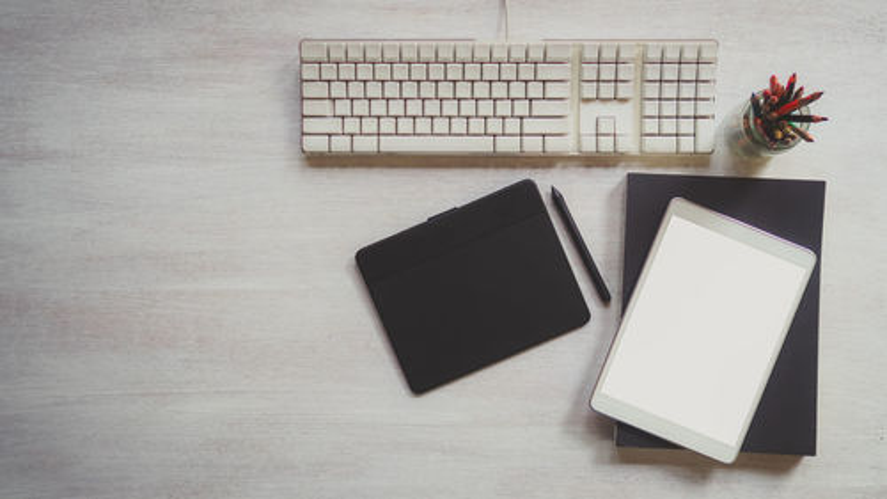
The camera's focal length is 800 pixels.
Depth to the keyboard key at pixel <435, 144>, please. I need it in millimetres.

The camera is 819 mm from the keyboard key at pixel <435, 144>.

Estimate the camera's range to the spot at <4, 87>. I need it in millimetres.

847 mm from the camera.

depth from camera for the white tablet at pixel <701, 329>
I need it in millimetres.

Its depth is about 820 mm.

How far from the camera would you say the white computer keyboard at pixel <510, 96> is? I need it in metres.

Looks like 0.820 m.

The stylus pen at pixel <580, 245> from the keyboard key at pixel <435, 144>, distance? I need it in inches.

Around 7.3 in.

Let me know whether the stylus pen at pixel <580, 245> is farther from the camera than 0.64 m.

Yes

